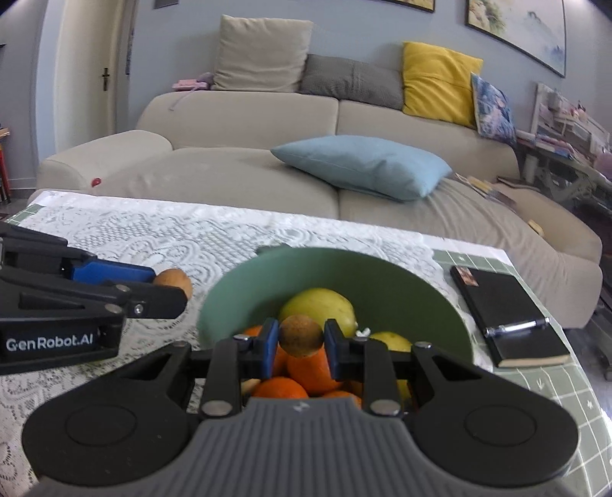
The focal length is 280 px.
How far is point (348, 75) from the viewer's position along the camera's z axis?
110.6cm

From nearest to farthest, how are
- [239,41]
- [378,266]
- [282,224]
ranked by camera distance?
[378,266] < [282,224] < [239,41]

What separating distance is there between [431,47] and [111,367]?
5.186ft

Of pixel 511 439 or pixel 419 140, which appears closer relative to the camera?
pixel 511 439

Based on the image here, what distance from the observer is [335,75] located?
1112mm

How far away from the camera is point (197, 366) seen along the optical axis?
0.276 feet

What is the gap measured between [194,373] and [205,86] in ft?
4.869

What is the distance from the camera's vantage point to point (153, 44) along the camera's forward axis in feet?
3.703

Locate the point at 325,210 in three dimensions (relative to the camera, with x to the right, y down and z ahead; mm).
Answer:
(53, -107, 650)

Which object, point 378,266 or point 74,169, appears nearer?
point 378,266

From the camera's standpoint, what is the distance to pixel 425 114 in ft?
3.642

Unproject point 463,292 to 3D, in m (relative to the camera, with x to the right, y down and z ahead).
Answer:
(0.234, 0.050, 0.367)

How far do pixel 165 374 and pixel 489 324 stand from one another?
0.355 metres

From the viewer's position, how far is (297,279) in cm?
27.0

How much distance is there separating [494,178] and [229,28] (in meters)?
1.477

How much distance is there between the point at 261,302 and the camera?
0.258 metres

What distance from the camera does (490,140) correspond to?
1.092m

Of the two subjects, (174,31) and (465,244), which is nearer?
(465,244)

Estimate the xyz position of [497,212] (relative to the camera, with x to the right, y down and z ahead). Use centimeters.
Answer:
(61.9, -14.4, 74.9)

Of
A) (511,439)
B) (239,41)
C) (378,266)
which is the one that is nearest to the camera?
(511,439)

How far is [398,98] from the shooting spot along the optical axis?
1.119 meters

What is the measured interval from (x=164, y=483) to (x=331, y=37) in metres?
1.559

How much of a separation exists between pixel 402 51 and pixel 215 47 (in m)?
0.956
